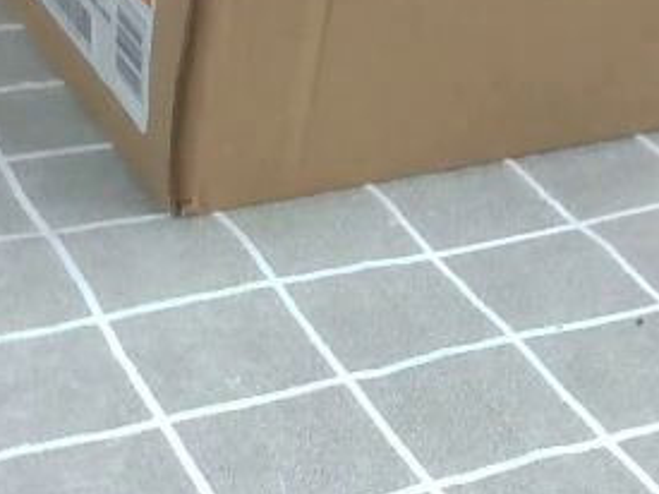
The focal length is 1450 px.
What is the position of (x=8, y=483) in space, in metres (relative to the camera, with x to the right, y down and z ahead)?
(-0.069, 0.051, 0.306)

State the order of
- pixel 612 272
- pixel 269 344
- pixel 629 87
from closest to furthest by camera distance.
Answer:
pixel 269 344
pixel 612 272
pixel 629 87

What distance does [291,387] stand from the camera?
0.346 m

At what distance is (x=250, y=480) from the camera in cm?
31.8

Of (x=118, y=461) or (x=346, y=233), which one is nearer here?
(x=118, y=461)

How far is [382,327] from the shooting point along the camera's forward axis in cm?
37.1

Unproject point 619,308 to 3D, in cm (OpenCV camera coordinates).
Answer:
(7.5, 1.7, 39.2)

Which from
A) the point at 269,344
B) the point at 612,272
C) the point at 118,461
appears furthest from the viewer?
the point at 612,272

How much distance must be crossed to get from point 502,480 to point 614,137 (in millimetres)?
169

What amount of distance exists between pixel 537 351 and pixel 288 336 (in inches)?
2.47

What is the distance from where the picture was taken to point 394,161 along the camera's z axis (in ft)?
1.399

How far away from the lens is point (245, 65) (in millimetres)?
380

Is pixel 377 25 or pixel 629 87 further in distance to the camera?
pixel 629 87

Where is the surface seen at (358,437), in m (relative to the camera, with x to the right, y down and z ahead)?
(0.007, 0.044, 0.334)

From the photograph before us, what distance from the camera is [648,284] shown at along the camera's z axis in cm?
40.3

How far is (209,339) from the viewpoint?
35.6 centimetres

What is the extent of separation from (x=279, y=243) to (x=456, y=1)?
8.0 cm

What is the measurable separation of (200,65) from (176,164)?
0.030 meters

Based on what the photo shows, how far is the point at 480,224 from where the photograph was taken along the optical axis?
41.7cm

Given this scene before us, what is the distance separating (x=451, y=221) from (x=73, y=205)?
4.17 inches

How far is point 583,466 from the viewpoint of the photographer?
1.108 ft

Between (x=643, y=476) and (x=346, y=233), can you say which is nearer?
(x=643, y=476)

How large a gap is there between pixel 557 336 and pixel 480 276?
29mm
